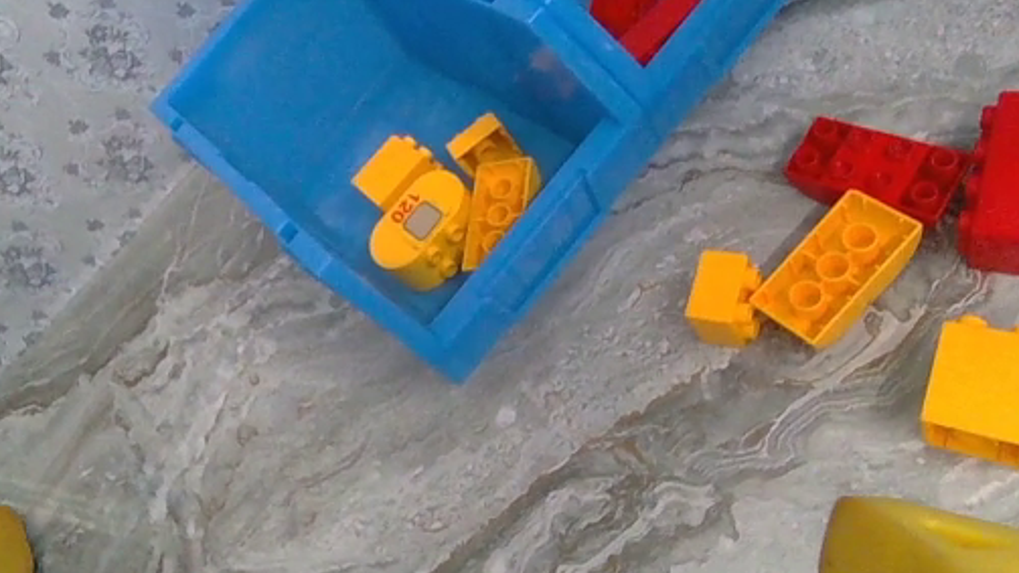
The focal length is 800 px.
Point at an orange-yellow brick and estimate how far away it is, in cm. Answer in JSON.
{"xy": [720, 312], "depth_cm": 32.7}
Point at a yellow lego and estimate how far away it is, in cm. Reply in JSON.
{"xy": [859, 248], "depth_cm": 32.7}
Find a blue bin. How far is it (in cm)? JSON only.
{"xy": [361, 43], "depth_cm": 52.1}
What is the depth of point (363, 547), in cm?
39.7
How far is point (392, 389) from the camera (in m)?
0.432
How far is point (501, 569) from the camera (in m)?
0.356
